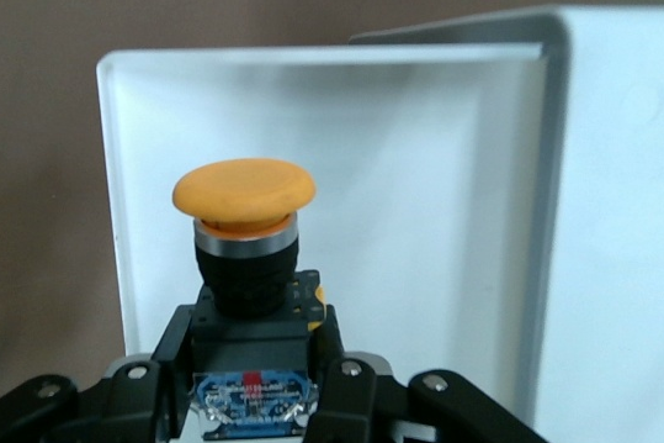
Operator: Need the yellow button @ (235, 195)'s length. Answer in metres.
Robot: about 0.039 m
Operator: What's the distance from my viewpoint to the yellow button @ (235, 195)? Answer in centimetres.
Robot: about 12.7 cm
